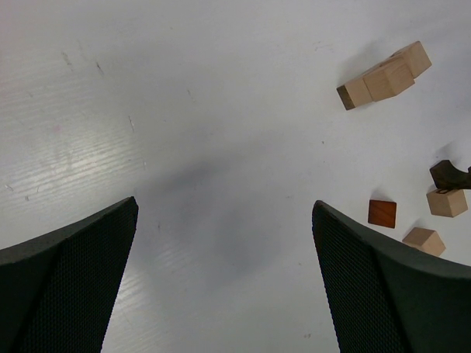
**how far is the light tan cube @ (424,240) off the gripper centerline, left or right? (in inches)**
9.3 inches right, more or less.

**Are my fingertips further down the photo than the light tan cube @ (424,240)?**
No.

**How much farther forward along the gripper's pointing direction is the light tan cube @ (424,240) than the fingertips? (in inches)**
Roughly 3.5 inches.

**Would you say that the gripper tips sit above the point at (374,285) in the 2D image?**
Yes.

